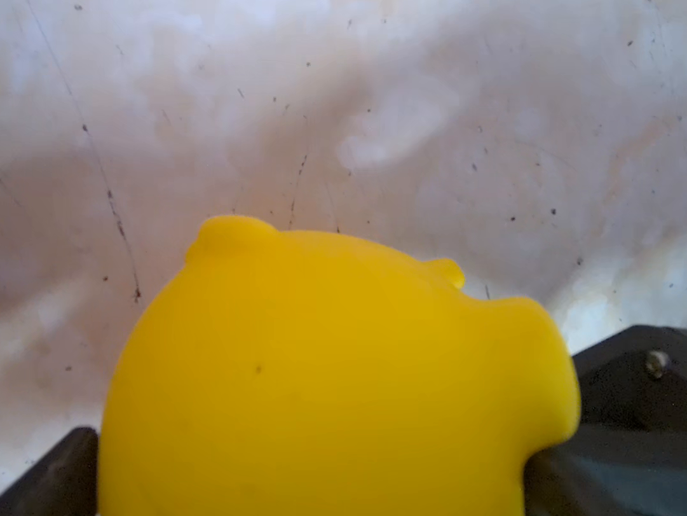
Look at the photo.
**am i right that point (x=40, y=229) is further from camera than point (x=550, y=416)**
yes

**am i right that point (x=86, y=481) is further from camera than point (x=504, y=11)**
no

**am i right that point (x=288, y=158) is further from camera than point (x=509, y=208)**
no

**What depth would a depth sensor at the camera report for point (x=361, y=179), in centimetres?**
~16.7 centimetres

